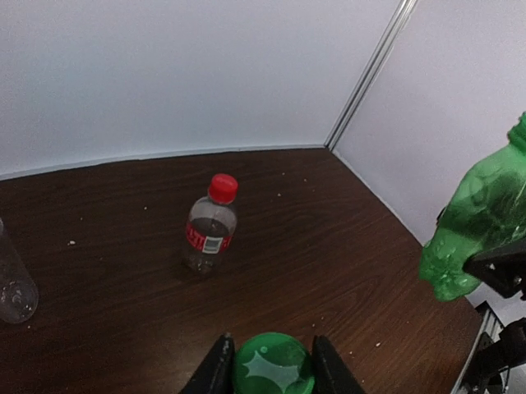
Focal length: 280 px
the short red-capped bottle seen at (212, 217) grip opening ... 6 cm
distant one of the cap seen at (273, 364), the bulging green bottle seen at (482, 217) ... The bulging green bottle
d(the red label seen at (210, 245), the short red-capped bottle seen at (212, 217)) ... 4 cm
